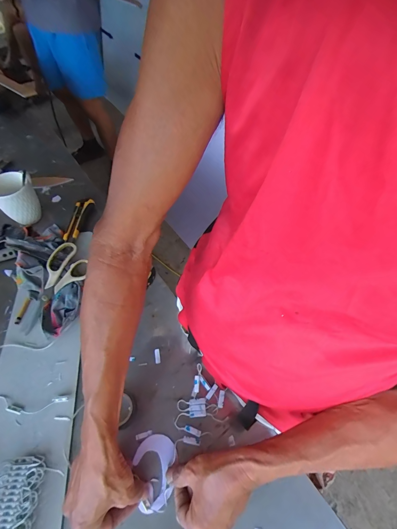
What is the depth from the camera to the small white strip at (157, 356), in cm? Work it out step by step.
Edges: (156, 348), (158, 364)
Actual span across the view ≈ 2.8 cm
Span in the image = √((158 - 156)² + (364 - 348)²) = 16 px
Focal length ≈ 270 px
Distance from the camera = focal length · actual span / span in the image = 270 · 2.8 / 16 = 47.2 cm
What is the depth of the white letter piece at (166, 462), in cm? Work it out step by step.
Edges: (156, 433), (147, 514)
Actual span across the view ≈ 11.8 cm
Span in the image = √((156 - 147)² + (514 - 433)²) = 81 px
Distance from the camera = focal length · actual span / span in the image = 270 · 11.8 / 81 = 39.3 cm
